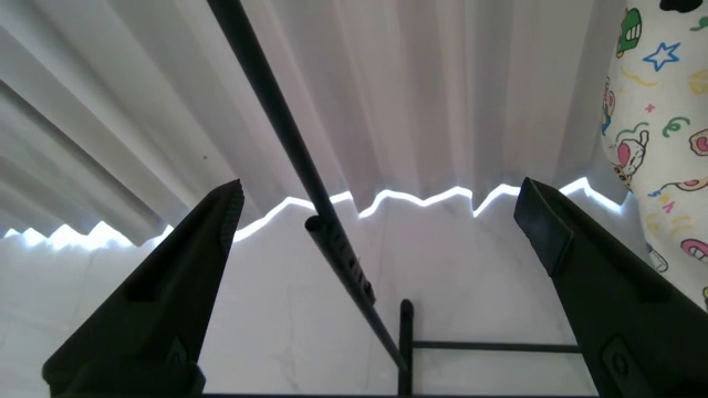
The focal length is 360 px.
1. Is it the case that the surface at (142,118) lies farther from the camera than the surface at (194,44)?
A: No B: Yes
B
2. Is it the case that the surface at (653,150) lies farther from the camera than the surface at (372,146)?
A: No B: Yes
A
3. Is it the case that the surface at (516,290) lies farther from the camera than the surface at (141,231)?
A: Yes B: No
B
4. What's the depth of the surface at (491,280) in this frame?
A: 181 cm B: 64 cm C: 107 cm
C
